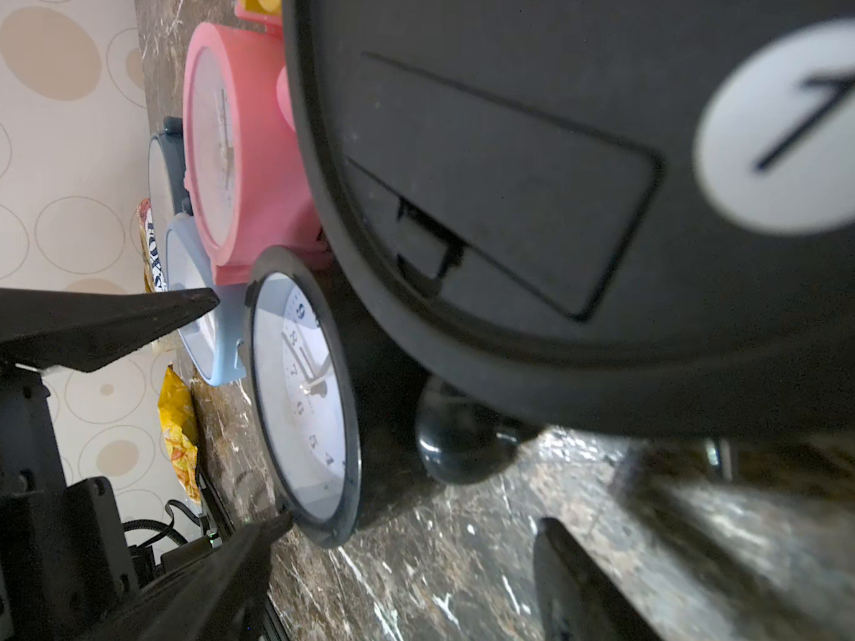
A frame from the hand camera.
In a per-half count of items, which half's total, left or right, does the light blue clock add to?
left
After a quarter turn to the right, which edge would the light blue clock be closer to, the top or bottom?
top
